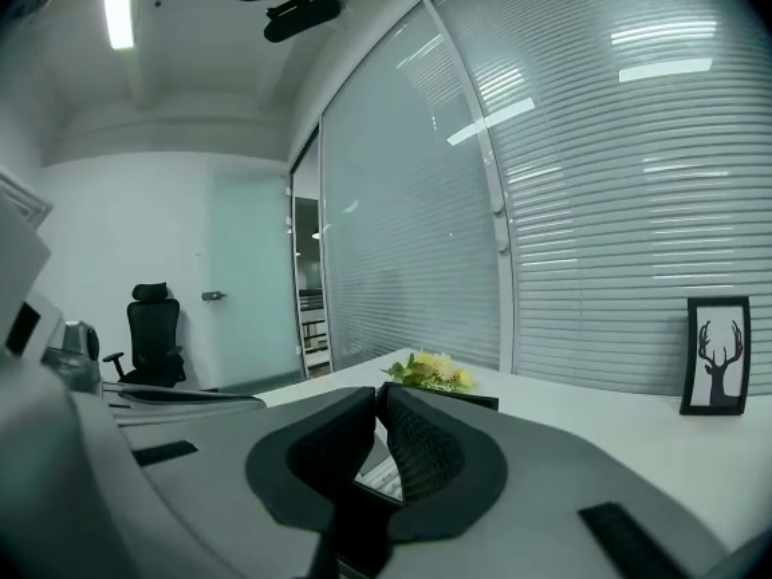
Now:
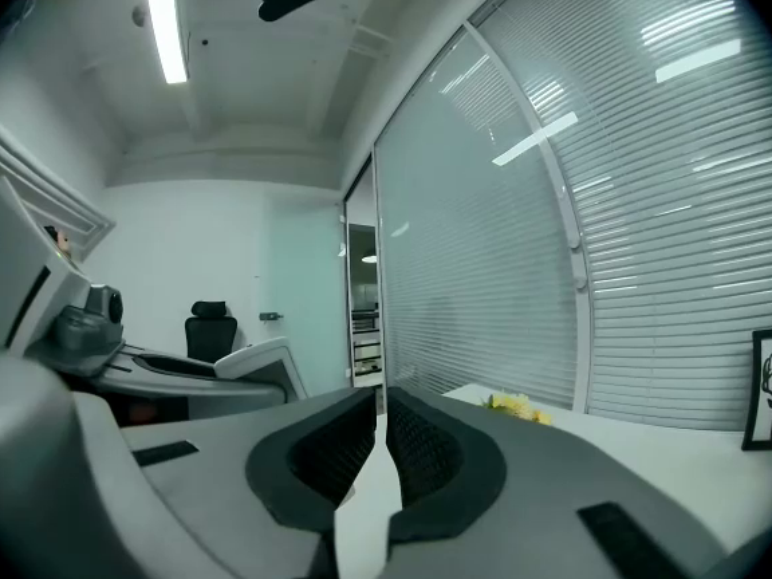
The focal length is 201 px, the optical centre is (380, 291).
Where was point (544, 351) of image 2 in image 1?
[475, 319]
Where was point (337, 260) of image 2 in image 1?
[283, 235]
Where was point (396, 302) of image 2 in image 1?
[340, 277]
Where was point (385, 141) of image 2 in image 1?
[332, 113]
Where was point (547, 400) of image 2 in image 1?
[476, 361]
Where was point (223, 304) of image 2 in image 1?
[164, 286]
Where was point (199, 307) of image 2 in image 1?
[139, 291]
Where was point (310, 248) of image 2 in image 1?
[255, 223]
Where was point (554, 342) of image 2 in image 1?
[483, 309]
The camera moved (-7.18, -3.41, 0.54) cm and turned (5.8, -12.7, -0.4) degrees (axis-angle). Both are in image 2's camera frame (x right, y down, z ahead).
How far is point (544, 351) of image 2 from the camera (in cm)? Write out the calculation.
Match in image 1: (475, 319)
Lens distortion: too large to triangulate
Estimated depth: about 45.9 cm
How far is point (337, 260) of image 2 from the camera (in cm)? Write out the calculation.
Match in image 1: (283, 235)
Lens distortion: small
With the camera's turn undone = (283, 235) rotated by (-5.8, 12.7, 0.4) degrees = (335, 259)
Disparity in x = 335 - 337 = -2 px, too small to triangulate
Estimated depth: about 222.4 cm
